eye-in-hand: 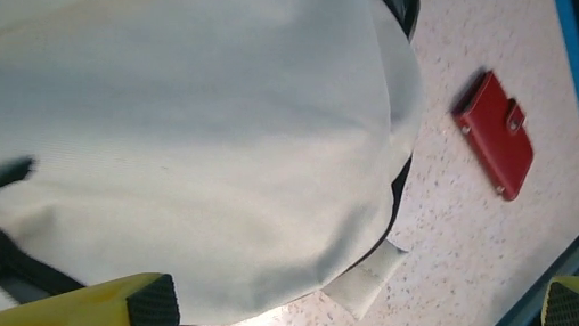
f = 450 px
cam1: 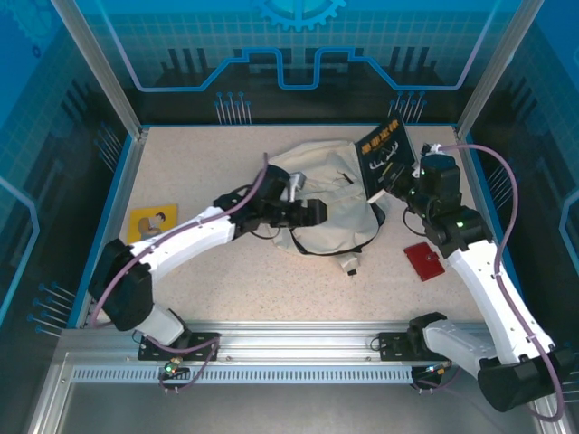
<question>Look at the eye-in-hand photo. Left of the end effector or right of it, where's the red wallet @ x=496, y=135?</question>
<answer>Confirmed: right.</answer>
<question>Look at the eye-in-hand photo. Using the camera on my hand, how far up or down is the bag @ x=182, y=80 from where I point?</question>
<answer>Offset is 0.2 inches up.</answer>
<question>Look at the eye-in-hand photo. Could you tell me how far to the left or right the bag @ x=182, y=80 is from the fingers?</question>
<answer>3.1 inches left or so.</answer>
